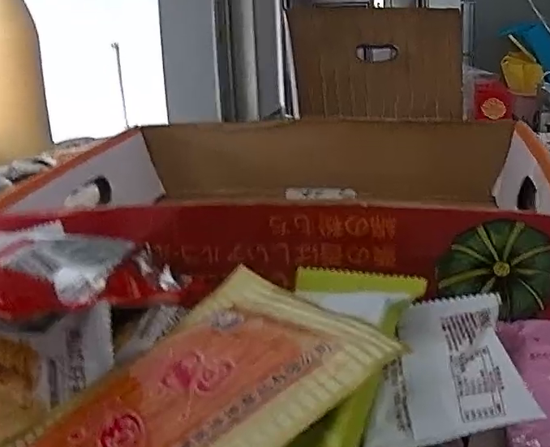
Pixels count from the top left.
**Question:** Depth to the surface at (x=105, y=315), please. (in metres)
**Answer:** 0.23m

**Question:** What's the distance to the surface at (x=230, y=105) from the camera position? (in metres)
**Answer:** 3.99m

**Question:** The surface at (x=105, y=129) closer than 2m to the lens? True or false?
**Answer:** false

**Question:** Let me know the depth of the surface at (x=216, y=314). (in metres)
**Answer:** 0.23m

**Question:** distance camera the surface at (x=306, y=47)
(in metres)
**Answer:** 1.30m

